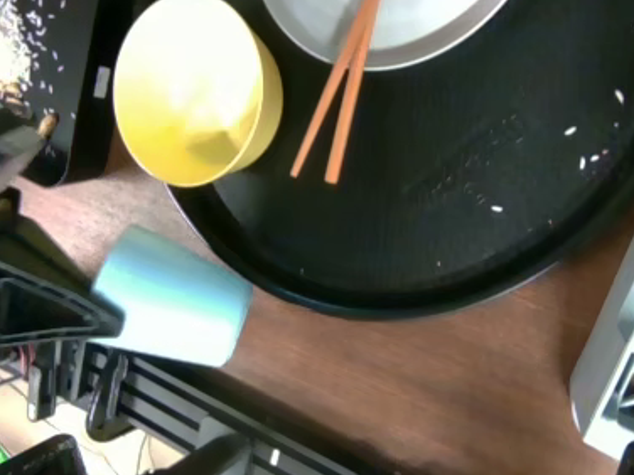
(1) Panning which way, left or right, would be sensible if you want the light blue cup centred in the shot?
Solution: left
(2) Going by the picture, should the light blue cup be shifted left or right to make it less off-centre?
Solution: right
